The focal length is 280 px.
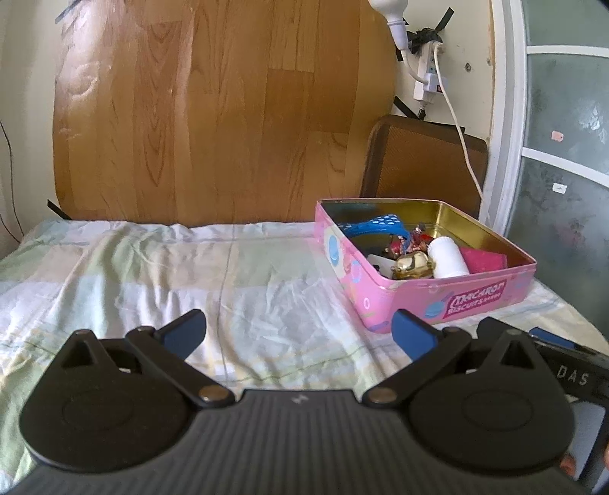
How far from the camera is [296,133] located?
0.527m

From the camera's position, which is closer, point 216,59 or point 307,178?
point 216,59

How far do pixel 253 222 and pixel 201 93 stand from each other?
0.288 metres

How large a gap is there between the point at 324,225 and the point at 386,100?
30.9cm

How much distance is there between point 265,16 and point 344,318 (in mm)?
540

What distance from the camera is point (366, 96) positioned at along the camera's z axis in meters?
0.509

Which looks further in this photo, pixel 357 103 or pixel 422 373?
pixel 357 103

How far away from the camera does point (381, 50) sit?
46.9cm

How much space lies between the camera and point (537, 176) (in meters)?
0.481

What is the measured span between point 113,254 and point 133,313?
6.76 inches

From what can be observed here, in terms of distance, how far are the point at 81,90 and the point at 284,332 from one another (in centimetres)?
61.5

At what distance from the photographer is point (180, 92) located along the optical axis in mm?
450

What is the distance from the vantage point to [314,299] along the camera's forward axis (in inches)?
14.04

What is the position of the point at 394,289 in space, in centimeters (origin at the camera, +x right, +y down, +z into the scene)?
(9.9, 4.4, 27.8)

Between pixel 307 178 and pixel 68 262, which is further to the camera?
pixel 307 178

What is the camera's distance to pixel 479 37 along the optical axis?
0.480m

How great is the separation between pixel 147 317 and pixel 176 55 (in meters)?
0.464

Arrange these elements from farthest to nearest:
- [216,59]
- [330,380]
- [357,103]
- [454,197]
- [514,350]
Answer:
[454,197]
[357,103]
[216,59]
[330,380]
[514,350]

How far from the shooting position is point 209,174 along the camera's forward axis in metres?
0.533

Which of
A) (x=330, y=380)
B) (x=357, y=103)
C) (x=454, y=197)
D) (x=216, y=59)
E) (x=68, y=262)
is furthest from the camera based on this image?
(x=454, y=197)

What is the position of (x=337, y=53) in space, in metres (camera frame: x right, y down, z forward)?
(0.077, -0.378, 0.461)

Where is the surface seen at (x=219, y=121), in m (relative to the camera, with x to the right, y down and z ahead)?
(-0.147, -0.236, 0.487)

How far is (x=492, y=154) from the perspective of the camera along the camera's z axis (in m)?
0.607
